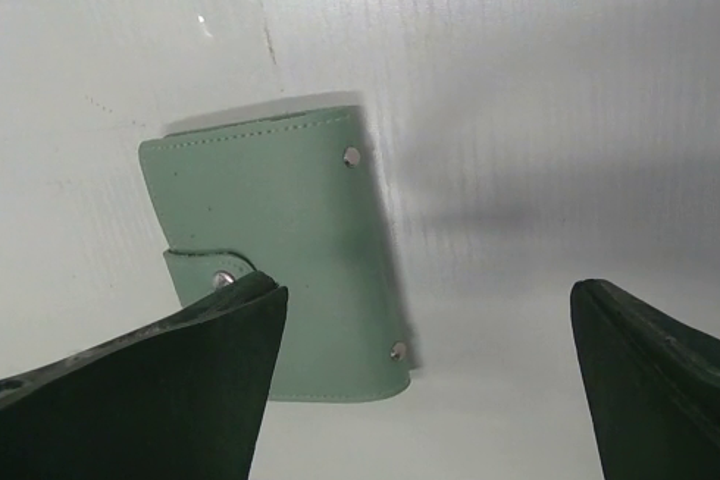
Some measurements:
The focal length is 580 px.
The lateral offset of the card holder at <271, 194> from the gripper fingertips is fifty-three millimetres to the left.
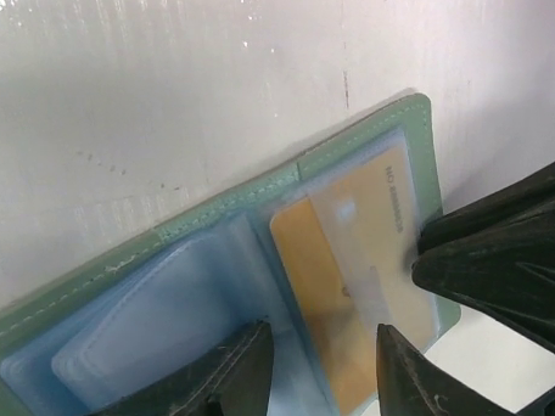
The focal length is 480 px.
The lateral offset of the gold credit card from the gripper fingertips is eight millimetres to the right.
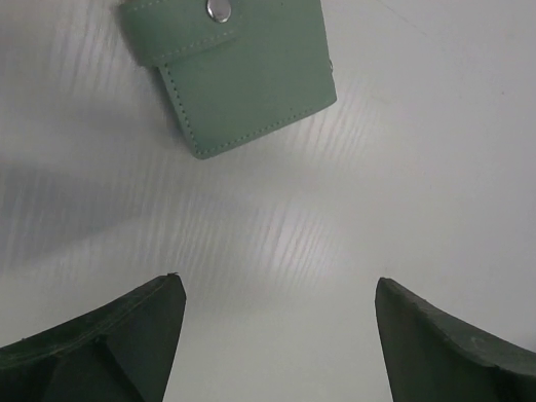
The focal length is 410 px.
The lateral offset of the round metal snap at <218, 5> from the gripper fingertips is nineteen millimetres to the left.
